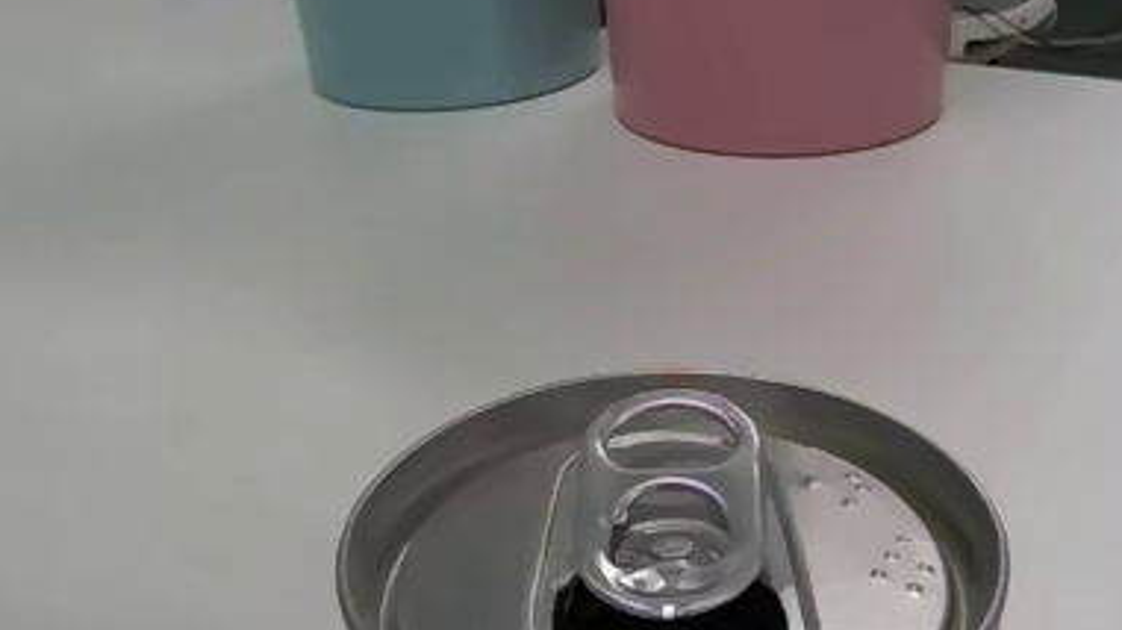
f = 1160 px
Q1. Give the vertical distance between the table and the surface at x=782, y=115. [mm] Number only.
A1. 17

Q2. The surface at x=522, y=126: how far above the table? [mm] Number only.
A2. 0

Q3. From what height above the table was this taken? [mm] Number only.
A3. 164

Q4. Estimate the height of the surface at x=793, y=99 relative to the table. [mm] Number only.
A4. 23

